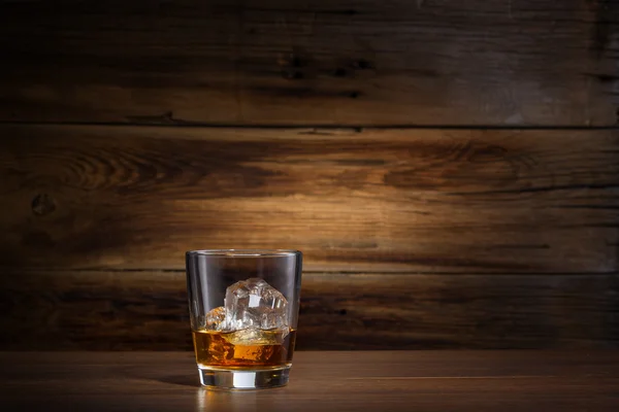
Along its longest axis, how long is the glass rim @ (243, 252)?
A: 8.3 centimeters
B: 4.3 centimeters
A
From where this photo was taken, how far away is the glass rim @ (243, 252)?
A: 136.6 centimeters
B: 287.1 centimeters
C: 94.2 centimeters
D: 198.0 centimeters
C
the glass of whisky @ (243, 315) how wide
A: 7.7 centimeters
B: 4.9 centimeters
A
